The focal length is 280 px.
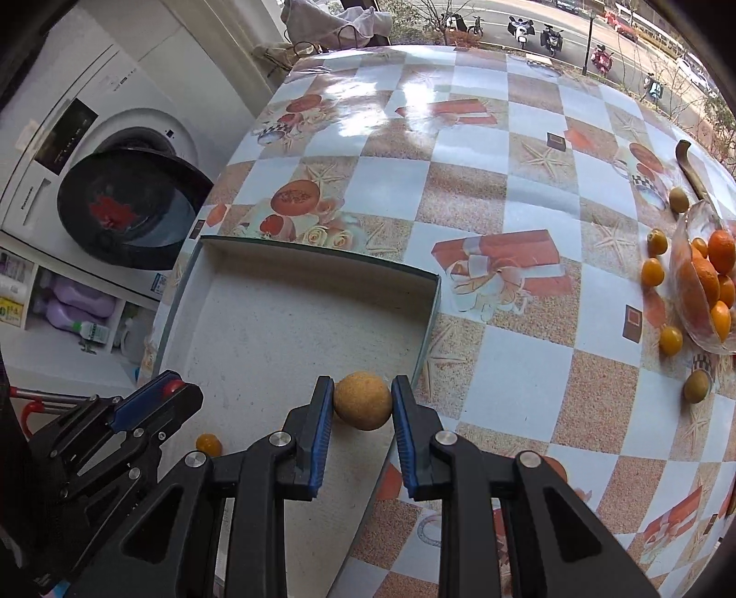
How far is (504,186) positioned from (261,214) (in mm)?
219

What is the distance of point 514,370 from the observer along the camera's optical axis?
15.7 centimetres

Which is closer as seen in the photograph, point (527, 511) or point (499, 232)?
point (527, 511)

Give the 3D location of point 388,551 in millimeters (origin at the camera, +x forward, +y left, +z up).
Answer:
(147, -19, -167)

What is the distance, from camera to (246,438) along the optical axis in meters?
0.192

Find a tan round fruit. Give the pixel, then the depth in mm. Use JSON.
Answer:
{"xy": [363, 401], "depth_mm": 108}

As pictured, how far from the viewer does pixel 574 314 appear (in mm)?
152

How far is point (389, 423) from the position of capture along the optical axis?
16.9 cm

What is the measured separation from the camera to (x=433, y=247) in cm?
19.3

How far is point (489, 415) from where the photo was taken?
156mm

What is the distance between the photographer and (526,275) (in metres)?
0.169

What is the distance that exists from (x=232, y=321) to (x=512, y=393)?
220 millimetres

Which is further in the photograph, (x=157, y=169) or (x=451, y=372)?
(x=157, y=169)

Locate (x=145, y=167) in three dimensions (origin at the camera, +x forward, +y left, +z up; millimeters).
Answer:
(359, 402, 275)

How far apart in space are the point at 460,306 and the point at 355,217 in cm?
10.8

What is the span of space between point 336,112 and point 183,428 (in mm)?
371

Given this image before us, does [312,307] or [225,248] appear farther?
[225,248]

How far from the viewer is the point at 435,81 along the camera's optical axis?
240 millimetres
